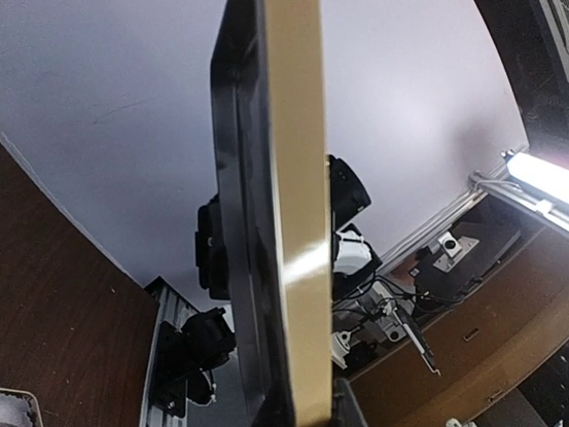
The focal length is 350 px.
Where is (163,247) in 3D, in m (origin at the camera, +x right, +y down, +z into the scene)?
(-0.260, 0.072, 0.709)

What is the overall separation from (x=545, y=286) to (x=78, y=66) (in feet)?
10.10

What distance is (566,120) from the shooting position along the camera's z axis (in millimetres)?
2037

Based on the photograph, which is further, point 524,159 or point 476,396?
point 476,396

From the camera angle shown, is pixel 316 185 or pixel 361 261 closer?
pixel 316 185

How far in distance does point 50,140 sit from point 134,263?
0.32 meters

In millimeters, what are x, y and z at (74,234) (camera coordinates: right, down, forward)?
(-391, 37, 565)

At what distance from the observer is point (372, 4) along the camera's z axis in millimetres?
575

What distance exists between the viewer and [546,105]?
2072 mm

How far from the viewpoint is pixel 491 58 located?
647 mm

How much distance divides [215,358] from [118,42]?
0.57 m

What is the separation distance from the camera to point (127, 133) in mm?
604

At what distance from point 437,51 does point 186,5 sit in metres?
0.51

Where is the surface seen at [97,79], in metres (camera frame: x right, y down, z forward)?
(-0.352, -0.248, 0.552)

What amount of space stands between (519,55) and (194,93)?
2.37 metres

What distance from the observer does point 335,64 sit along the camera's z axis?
0.62 metres

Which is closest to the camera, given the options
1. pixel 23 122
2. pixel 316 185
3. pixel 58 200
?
pixel 316 185

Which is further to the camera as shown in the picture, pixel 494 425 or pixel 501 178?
pixel 494 425

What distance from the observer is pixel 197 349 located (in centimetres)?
51.3

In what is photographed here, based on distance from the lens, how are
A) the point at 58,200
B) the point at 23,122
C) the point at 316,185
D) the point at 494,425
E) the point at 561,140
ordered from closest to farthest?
1. the point at 316,185
2. the point at 23,122
3. the point at 58,200
4. the point at 561,140
5. the point at 494,425

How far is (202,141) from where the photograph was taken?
0.64m

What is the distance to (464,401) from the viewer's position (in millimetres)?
2229

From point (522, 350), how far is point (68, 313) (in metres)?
2.86
